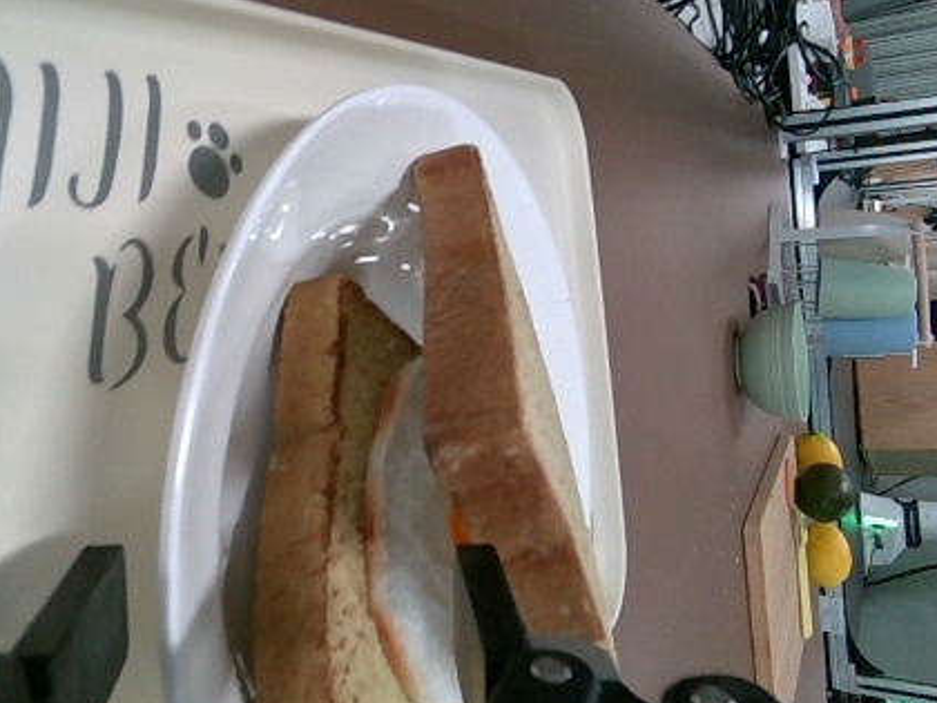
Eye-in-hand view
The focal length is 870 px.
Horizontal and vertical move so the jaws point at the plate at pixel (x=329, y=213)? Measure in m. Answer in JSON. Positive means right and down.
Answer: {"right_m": 0.006, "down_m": -0.068}
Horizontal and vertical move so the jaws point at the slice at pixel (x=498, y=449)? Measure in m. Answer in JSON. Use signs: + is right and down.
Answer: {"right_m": 0.039, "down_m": -0.027}
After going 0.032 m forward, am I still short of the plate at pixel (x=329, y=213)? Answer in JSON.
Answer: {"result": true}
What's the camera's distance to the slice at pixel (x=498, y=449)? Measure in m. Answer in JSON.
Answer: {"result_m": 0.160}
